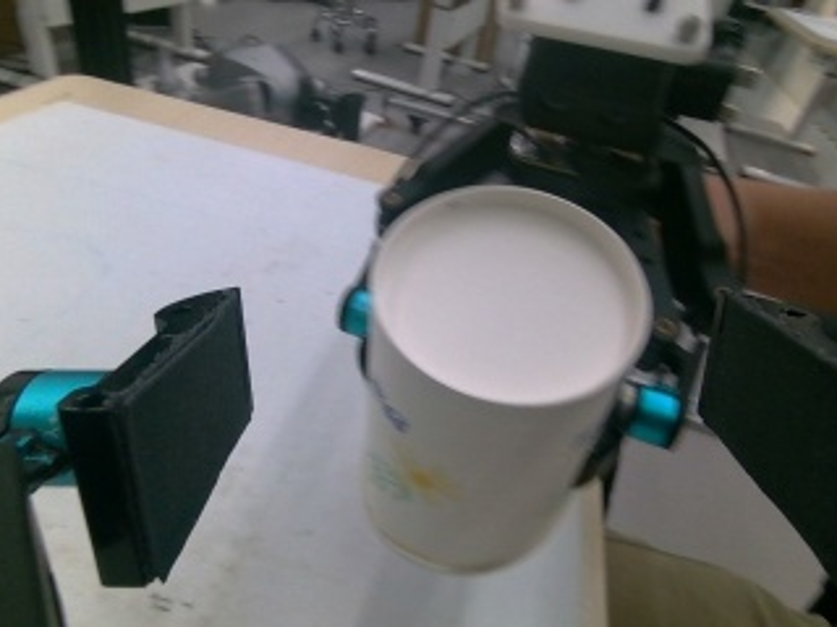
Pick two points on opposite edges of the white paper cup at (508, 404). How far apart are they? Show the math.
True span ≈ 9.6 cm
Edge pixels: (508, 186), (508, 560)
Span in the image = 560 - 186 = 374 px
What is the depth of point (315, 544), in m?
0.239
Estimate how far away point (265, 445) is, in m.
0.273
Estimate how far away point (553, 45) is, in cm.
15.6
